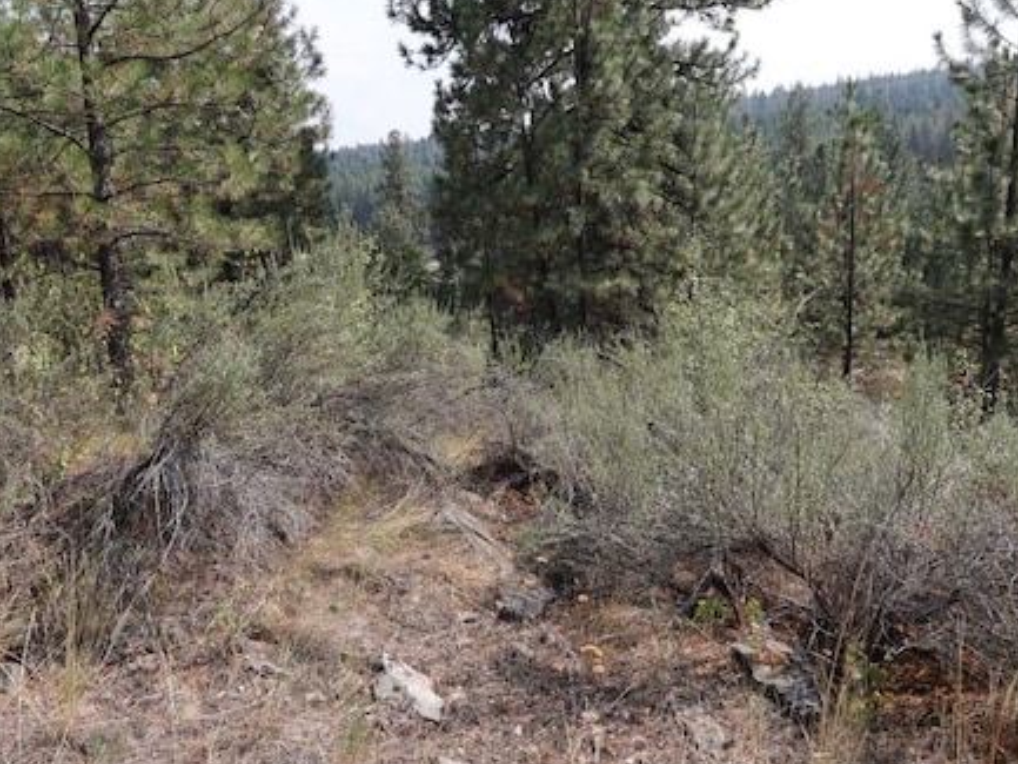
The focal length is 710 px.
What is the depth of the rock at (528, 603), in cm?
346.9
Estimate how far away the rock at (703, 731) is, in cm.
249.4
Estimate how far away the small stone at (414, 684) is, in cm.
276.6
